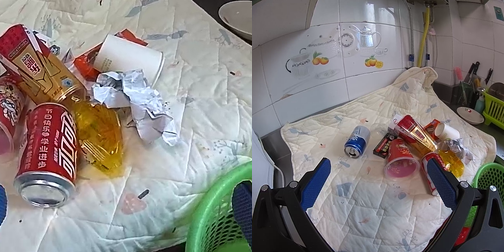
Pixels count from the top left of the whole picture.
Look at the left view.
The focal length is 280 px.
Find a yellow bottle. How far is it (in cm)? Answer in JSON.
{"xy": [101, 141], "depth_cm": 32.1}
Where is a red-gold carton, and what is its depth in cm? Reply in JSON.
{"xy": [36, 65], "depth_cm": 35.3}
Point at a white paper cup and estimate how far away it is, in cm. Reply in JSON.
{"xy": [130, 57], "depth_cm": 36.2}
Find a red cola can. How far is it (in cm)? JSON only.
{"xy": [50, 154], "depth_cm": 26.9}
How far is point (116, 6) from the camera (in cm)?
58.1
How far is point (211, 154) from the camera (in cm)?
31.9
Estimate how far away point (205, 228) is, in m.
0.30
